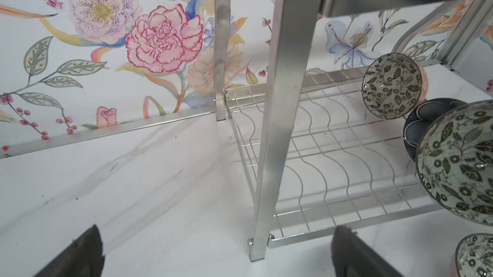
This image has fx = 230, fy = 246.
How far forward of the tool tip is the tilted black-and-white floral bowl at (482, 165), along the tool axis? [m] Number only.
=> 0.134
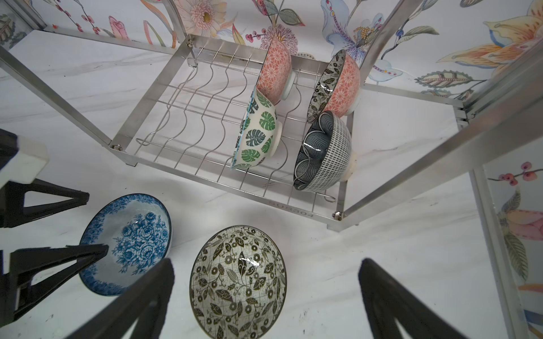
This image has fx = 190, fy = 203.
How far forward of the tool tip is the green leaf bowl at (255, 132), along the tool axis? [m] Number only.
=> 0.165
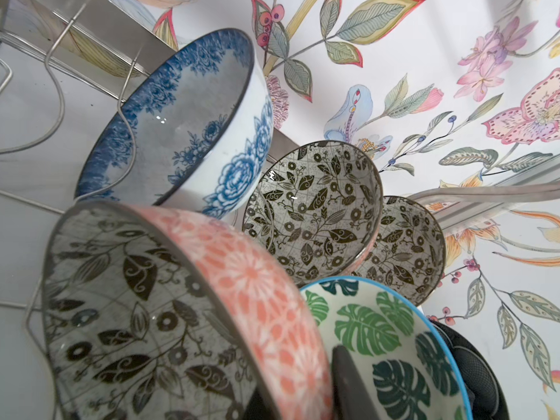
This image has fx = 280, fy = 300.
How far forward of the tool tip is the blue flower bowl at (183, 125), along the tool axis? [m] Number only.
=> 0.133
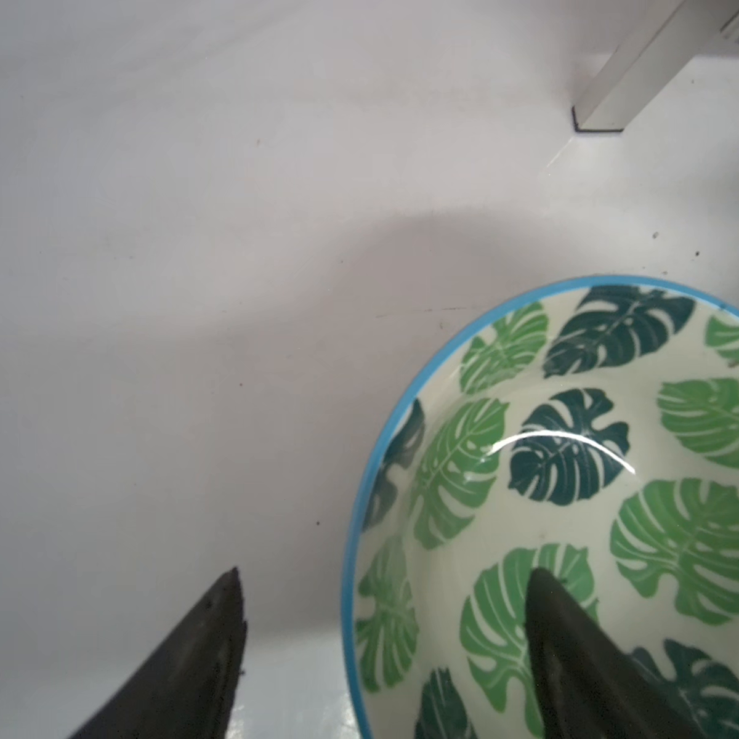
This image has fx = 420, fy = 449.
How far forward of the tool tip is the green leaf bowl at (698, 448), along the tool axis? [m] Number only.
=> 0.032
